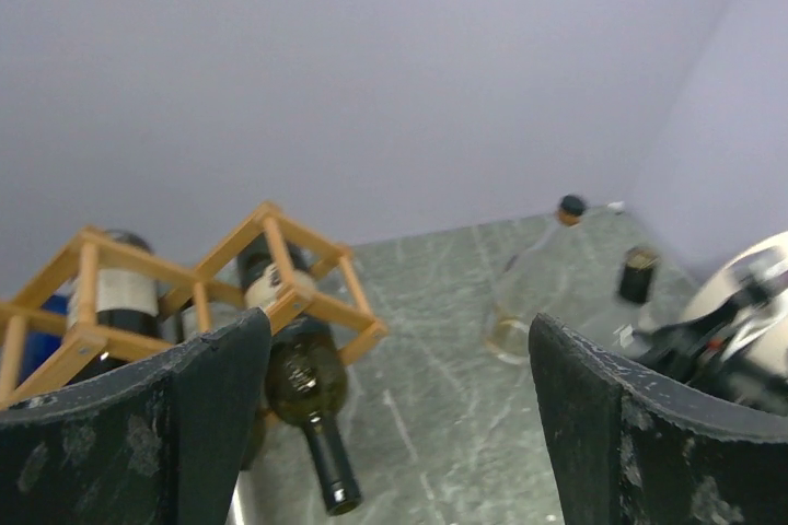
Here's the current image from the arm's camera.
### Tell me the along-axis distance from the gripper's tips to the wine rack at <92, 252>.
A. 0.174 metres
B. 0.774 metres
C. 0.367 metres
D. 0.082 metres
A

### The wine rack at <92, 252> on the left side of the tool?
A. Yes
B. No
A

